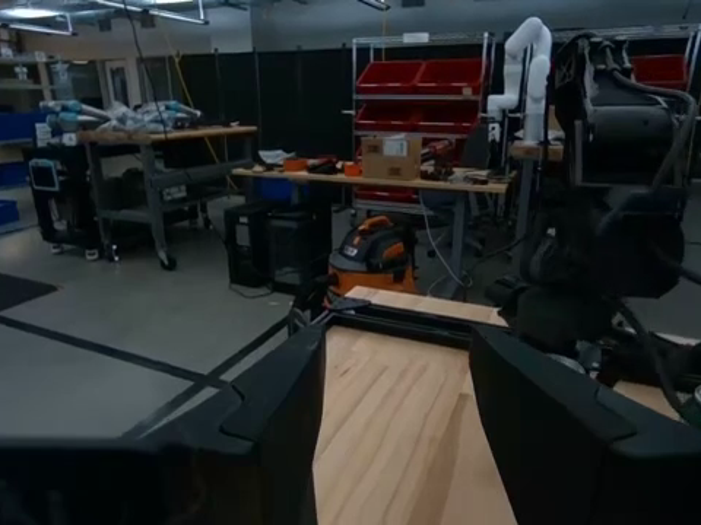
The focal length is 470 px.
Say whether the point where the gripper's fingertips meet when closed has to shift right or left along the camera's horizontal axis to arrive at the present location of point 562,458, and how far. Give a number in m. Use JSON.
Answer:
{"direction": "right", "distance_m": 0.019}

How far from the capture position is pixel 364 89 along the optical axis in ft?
11.567

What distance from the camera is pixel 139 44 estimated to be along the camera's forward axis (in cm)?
506.2

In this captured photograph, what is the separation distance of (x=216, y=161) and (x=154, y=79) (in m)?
2.169

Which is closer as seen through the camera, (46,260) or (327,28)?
(46,260)

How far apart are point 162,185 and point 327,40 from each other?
2.817 meters

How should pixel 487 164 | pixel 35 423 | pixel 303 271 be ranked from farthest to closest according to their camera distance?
pixel 303 271
pixel 487 164
pixel 35 423

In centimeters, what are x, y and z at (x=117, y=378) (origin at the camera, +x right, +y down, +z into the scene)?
(-102.8, 51.3, 209.2)

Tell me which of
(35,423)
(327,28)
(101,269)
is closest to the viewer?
(35,423)

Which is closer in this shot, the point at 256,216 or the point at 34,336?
the point at 34,336

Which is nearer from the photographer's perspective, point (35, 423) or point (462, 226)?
point (35, 423)

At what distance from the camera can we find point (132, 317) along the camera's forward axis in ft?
8.810

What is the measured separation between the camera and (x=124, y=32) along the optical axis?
5.085 metres

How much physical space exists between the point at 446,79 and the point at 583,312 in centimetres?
347.2

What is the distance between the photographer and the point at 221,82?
15.547 feet

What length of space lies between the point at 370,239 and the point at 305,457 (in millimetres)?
2184

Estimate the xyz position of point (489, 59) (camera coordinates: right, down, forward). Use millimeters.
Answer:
(1049, -1528, 3520)

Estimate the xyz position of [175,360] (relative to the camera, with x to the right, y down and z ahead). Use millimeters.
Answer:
(-821, 465, 2236)

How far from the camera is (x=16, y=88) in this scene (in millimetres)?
4849

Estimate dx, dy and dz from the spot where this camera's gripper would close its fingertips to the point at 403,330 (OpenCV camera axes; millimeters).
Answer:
(77, 92, 670)

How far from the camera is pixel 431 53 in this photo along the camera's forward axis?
11.985ft

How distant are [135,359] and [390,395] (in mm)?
1955

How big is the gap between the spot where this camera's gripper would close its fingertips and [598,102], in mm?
394

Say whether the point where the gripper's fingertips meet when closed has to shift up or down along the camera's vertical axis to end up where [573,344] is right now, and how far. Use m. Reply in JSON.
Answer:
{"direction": "down", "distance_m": 0.049}

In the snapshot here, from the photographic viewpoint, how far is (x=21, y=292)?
9.833 ft

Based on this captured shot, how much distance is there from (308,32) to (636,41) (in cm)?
319.1

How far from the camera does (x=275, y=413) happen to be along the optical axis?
6.4 centimetres
